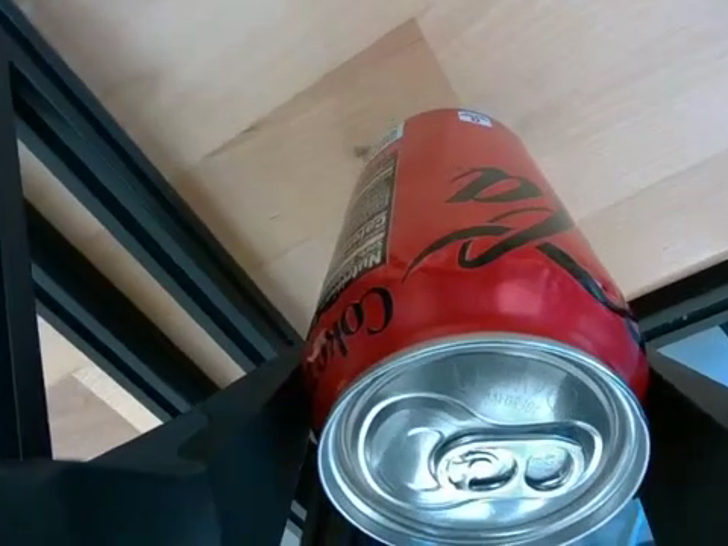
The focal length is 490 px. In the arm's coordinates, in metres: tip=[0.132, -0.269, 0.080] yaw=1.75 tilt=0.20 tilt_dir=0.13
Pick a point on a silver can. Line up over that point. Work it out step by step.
Silver can: at (484, 442)
Going straight down, the gripper lands at: (445, 363)
Error right in the image ≈ 0.003 m
Error up in the image ≈ 0.013 m (measured in the arm's xy plane; from this camera angle, the point appears below the landing spot)
Image right, in the arm's axes = (cos(yaw), sin(yaw)) = (cos(1.75), sin(1.75)) = (-0.178, 0.984)
Image up, in the arm's axes = (-sin(yaw), cos(yaw)) = (-0.984, -0.178)
Move = error right × image right + error up × image up = 0.003 × (-0.178, 0.984) + 0.013 × (-0.984, -0.178) = (-0.013, 0.001) m
Goal = tip + move = (0.132, -0.269) + (-0.013, 0.001) = (0.119, -0.268) m
Length of the move = √((-0.013)² + 0.001²) = 0.013 m
Already lined up (within 0.02 m)? 0.013 < 0.02, so yes
